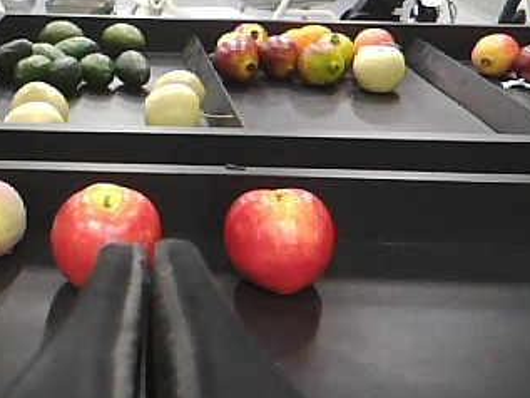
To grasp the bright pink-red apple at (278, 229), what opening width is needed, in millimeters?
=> approximately 95 millimeters
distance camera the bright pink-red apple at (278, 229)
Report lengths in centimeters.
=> approximately 70.0 centimeters
